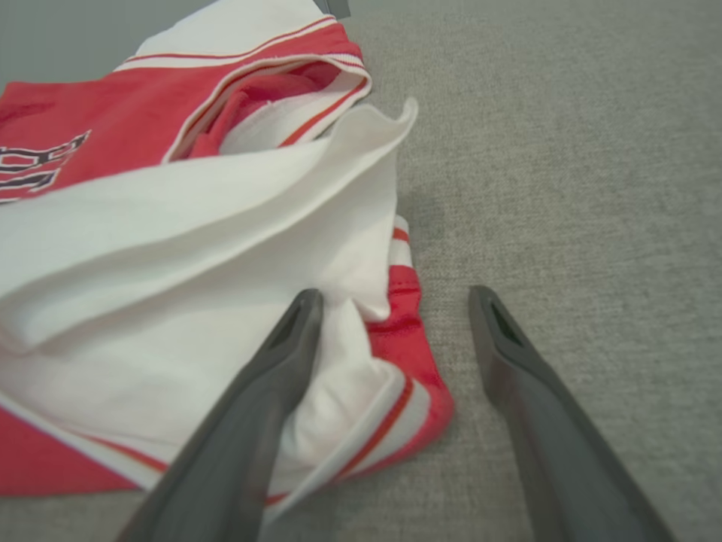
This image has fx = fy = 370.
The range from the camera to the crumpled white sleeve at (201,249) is 10.3 cm.
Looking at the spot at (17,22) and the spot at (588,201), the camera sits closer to the spot at (588,201).
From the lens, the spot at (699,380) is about 7.7 cm away.
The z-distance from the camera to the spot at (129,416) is 9.8 cm.
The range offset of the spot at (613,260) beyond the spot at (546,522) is 3.8 cm.
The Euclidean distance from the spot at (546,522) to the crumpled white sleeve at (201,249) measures 9.8 cm.
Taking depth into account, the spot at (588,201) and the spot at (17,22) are 88.5 cm apart.
